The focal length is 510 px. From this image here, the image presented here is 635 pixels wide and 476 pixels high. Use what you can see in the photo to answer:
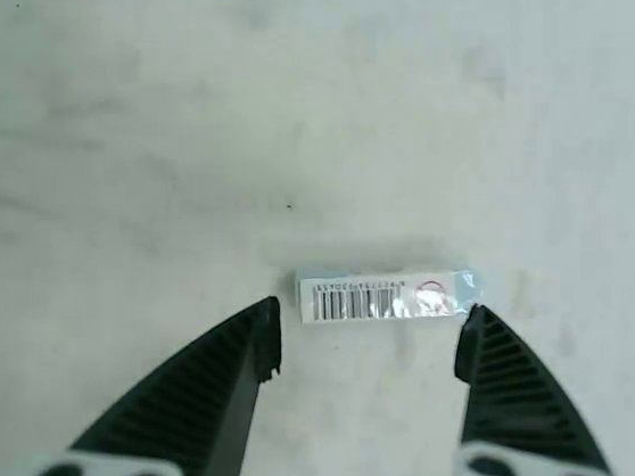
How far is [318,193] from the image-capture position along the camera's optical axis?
0.197 m

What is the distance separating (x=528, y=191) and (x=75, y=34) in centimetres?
18.1

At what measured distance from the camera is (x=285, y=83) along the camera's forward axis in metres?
0.195

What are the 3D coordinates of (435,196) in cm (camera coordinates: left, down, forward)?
(-4.6, -1.6, 20.0)

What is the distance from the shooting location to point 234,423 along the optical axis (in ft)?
0.332

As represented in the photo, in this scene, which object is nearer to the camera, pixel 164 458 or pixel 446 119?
pixel 164 458

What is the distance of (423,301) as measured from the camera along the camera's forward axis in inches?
7.52

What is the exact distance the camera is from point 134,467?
3.05 inches

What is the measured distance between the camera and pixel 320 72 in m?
0.196

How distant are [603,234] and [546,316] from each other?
0.130 ft

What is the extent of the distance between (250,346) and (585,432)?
0.220 ft

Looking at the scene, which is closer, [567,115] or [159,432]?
[159,432]

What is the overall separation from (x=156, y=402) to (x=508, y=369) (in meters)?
0.067

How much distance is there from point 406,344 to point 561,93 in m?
0.116

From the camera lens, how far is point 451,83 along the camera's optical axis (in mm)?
199

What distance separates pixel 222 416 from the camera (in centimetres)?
9.5

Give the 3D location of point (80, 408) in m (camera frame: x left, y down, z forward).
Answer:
(0.088, 0.063, 0.192)

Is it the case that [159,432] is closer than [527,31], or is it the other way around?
[159,432]

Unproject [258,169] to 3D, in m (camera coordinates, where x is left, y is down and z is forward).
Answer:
(0.022, -0.026, 0.195)

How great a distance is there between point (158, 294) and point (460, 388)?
12.2 centimetres

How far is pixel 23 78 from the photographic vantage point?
188mm
